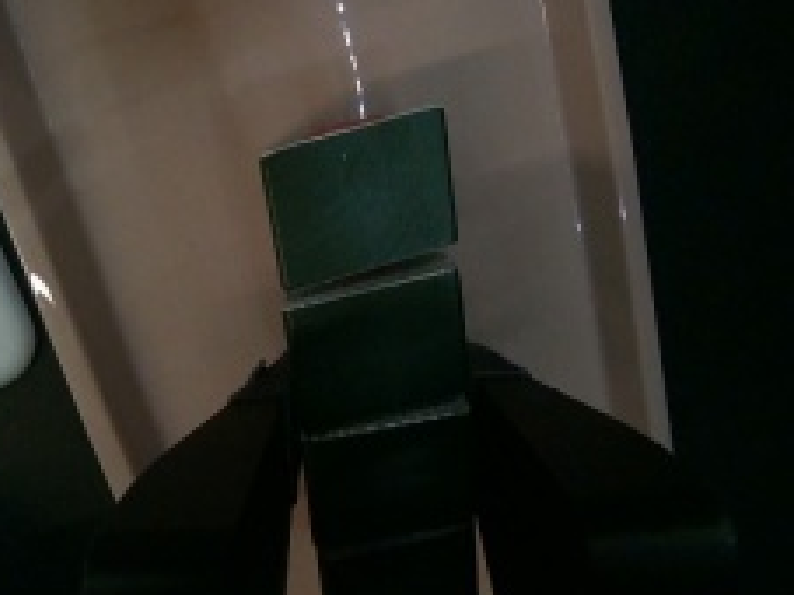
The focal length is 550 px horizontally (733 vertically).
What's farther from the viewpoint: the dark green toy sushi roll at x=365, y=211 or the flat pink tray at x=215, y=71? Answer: flat pink tray
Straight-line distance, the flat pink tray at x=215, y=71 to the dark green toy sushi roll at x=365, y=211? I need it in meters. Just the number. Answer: 0.06
